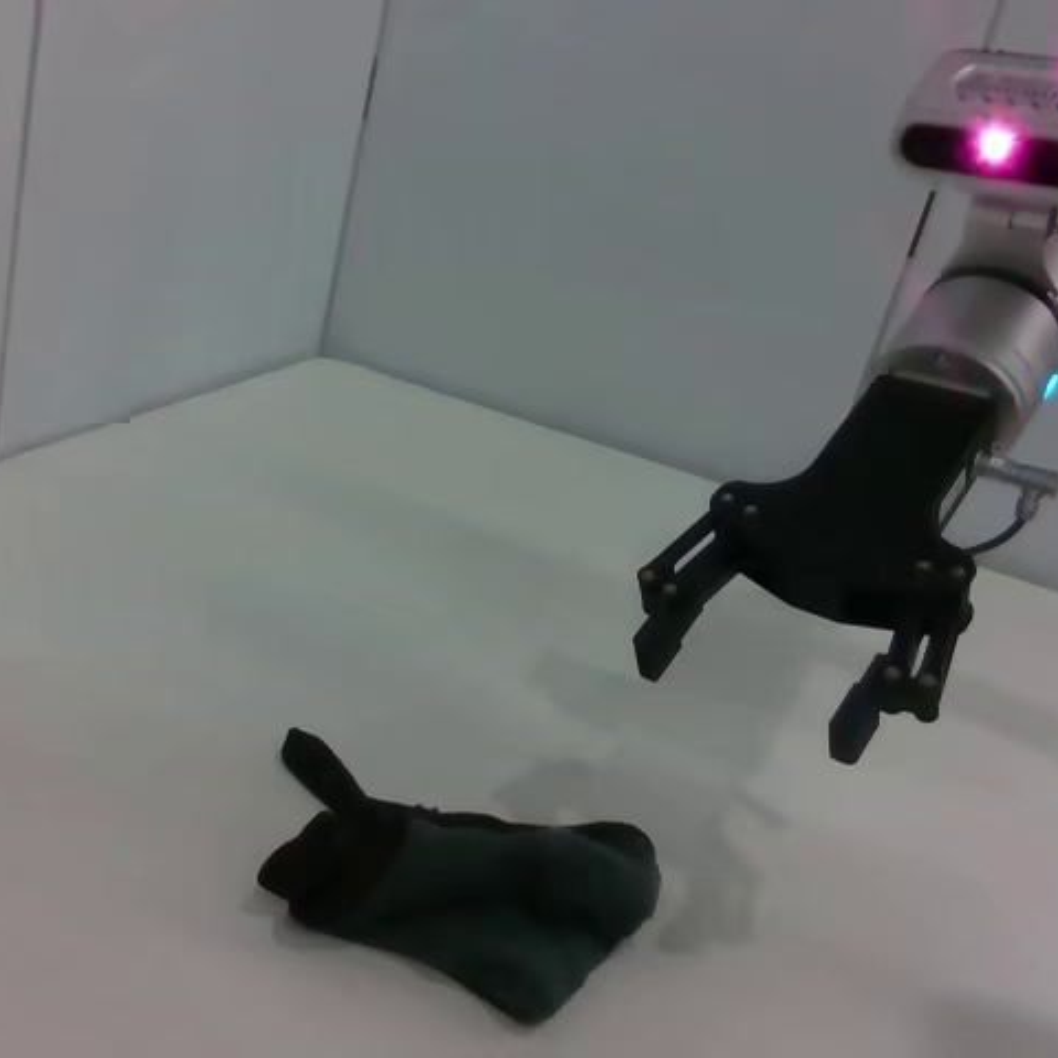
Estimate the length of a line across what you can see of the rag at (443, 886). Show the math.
Physical span ≈ 11.5 cm
Edges: (286, 841), (625, 939)
Span in the image = √((625 - 286)² + (939 - 841)²) = 353 px
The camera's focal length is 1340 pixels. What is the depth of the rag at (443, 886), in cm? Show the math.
Depth = focal length · physical span / span in the image = 1340 · 11.5 / 353 = 43.7 cm
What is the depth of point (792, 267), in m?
0.889
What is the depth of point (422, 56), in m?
0.934
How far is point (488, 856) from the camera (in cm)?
43.0
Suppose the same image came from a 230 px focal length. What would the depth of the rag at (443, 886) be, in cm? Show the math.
Depth = focal length · physical span / span in the image = 230 · 11.5 / 353 = 7.5 cm
